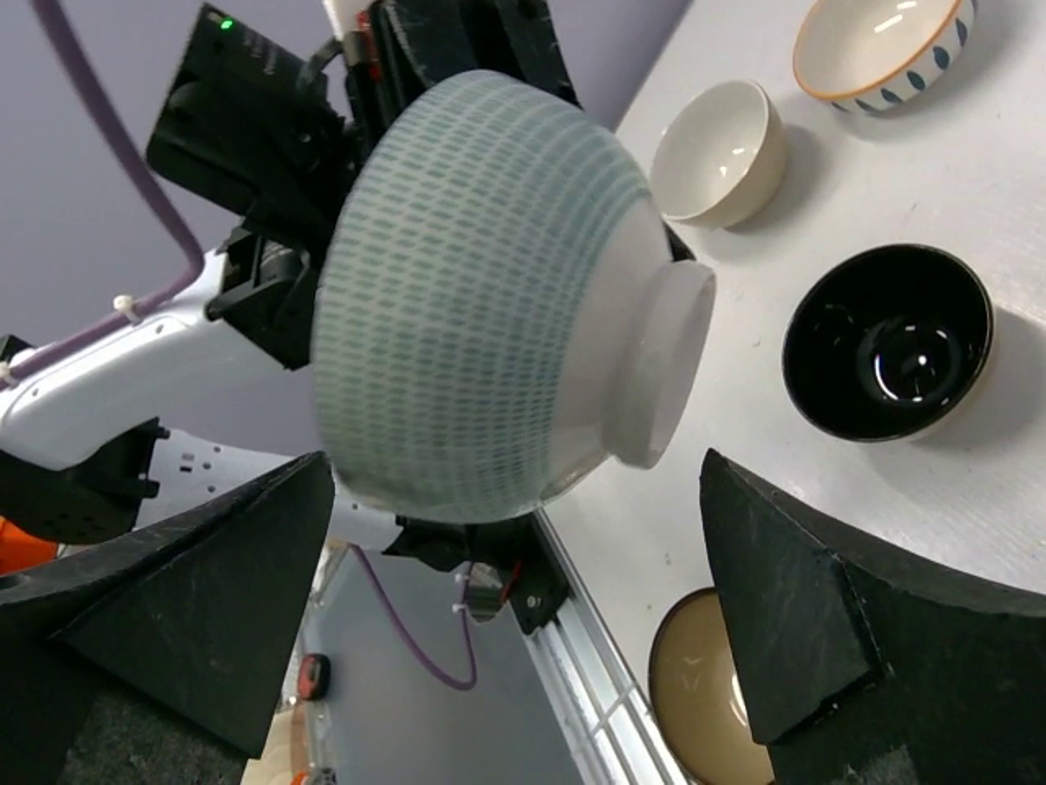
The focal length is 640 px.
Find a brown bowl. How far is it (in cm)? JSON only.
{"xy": [695, 690], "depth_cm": 41.4}
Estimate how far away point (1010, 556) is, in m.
0.324
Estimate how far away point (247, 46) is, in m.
0.246
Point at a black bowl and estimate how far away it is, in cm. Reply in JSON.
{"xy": [888, 342], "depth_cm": 38.8}
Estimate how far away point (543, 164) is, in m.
0.123
